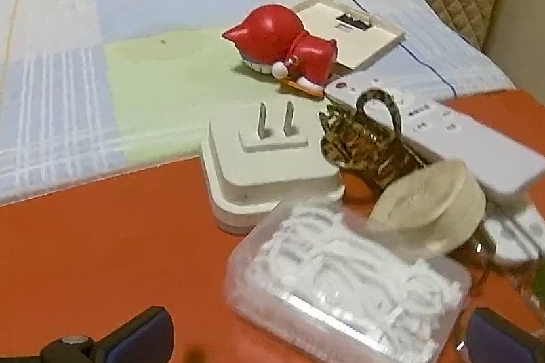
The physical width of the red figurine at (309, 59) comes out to 29 millimetres.
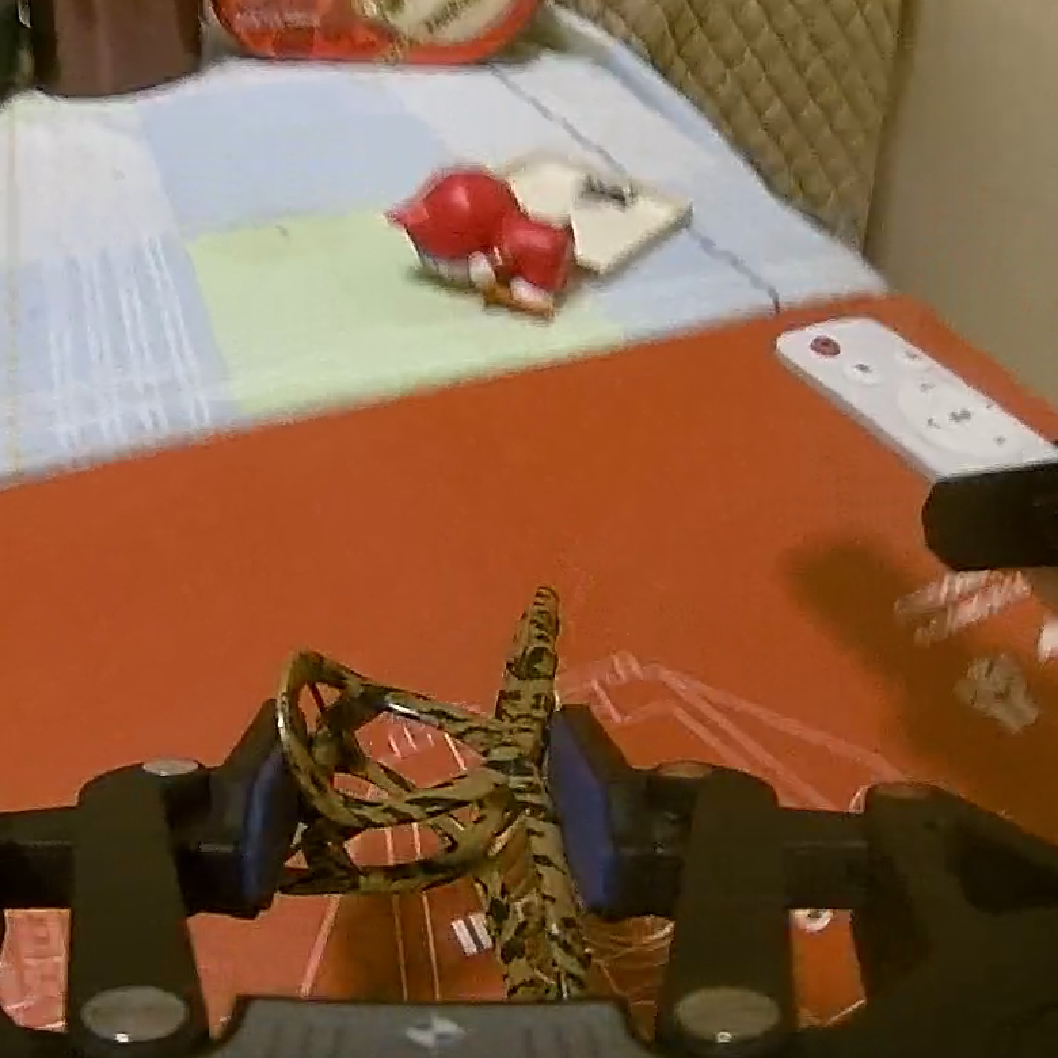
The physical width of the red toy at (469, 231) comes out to 43 millimetres.
